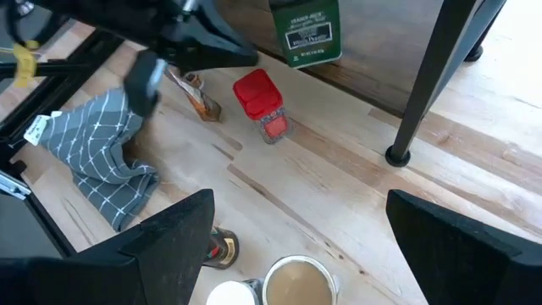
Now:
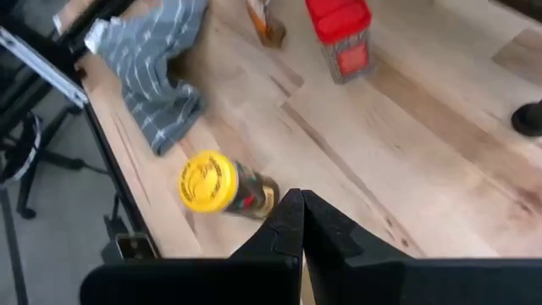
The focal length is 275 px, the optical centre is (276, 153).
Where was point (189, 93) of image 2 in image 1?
[145, 170]
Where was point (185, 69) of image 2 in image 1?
[136, 149]
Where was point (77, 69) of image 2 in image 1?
[13, 162]
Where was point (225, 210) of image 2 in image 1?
hidden
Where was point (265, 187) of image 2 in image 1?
[226, 238]
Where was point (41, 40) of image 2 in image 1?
out of view
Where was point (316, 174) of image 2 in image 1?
[265, 219]
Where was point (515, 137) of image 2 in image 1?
[391, 167]
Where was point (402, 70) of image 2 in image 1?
[314, 128]
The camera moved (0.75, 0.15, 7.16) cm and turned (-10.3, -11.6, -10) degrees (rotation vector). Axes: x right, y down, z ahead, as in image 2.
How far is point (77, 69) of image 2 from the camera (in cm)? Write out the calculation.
Same point in image 1: (13, 162)
Lens distortion: small
Without the rotation = (13, 162) rotated by (10.3, 11.6, 10) degrees = (105, 79)
Disparity in x = 105 − 77 = 28 px
Pixels from centre = 105 − 276 = -171 px
Depth = (focal length × move right − pixels from centre × move ahead) / disparity = (275 × 0.75 − (-171) × 7.16) / 28 = (206.25 − (-1224.36)) / 28 = 1430.61 / 28 = 51.1 cm
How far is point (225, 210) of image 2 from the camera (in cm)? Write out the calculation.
Same point in image 1: hidden, so can't triangulate
Depth ≈ 21.7 cm
